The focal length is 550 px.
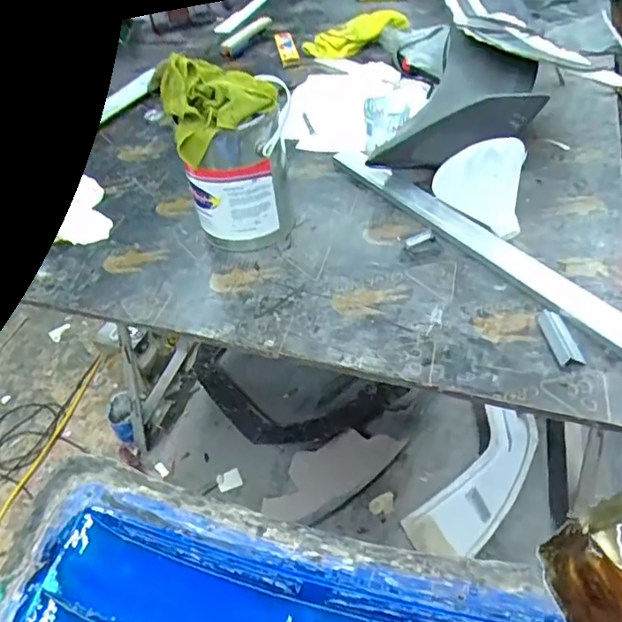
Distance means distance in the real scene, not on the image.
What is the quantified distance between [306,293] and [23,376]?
60.31 inches

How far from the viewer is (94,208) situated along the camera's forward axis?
105.1 cm

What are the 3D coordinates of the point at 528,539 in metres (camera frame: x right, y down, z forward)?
(0.548, 0.575, 1.376)

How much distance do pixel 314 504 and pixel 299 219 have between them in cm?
91.2

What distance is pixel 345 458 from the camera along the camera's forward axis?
156.7 cm

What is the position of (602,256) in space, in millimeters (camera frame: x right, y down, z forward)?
(433, -81, 812)

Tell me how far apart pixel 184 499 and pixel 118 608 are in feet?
0.433

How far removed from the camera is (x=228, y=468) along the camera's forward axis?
1.575m

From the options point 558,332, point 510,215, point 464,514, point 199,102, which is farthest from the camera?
point 464,514

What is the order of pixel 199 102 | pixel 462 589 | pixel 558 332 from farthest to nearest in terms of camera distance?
pixel 199 102 → pixel 558 332 → pixel 462 589

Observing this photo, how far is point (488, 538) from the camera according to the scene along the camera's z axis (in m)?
1.374

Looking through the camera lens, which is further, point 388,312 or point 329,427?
point 329,427

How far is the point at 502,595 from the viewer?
0.547 meters

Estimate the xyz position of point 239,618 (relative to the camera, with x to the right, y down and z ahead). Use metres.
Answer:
(-0.076, 0.330, 0.586)

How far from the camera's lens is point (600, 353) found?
0.674m

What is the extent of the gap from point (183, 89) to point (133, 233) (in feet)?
0.998

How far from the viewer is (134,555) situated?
62.4cm

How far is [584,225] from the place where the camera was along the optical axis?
0.853 m

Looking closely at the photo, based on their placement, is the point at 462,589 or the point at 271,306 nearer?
the point at 462,589

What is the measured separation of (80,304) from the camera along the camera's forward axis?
33.82 inches

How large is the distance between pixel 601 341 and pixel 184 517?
54.9 centimetres

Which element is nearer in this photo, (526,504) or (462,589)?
(462,589)

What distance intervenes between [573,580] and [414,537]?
101.3cm
